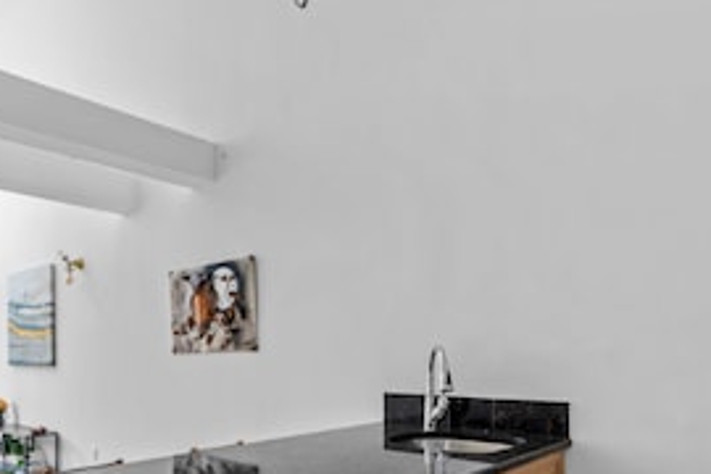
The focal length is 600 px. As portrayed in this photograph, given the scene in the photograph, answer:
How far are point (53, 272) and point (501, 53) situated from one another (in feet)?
13.6

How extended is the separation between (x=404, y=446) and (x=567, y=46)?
1632mm

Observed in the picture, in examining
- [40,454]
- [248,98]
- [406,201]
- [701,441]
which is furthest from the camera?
[40,454]

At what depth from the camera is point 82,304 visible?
477cm

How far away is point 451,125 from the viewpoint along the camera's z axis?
9.47 feet

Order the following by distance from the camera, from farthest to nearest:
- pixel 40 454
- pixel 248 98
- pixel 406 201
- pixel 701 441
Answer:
pixel 40 454 → pixel 248 98 → pixel 406 201 → pixel 701 441

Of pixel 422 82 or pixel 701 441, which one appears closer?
pixel 701 441

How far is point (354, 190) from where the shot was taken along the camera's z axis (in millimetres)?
3170

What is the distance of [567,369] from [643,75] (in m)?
1.07

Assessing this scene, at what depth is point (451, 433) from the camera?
2521 millimetres

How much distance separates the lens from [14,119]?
102 inches

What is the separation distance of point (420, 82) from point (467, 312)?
1.06 m

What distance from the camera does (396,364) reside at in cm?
289

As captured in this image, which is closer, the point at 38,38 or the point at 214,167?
the point at 214,167

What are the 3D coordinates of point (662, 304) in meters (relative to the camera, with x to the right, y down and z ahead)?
(1.02, 0.27, 2.36)

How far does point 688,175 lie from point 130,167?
2.60 meters

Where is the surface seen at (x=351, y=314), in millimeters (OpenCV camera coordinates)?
(-62, 418, 3090)

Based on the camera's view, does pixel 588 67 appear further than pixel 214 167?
No

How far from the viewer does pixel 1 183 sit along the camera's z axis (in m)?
3.49

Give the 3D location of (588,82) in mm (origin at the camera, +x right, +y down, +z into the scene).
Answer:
(795, -520, 2602)

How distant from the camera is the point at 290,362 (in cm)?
331

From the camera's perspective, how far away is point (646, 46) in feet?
8.29

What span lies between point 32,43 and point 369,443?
4.98m
